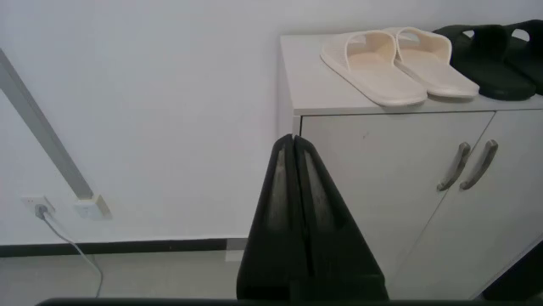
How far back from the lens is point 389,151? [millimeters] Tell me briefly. Around 408mm.
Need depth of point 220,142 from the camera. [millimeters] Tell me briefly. About 754mm.
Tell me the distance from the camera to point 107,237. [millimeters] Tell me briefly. About 1002mm from the camera.
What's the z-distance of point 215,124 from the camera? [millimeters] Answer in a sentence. That's 718mm.
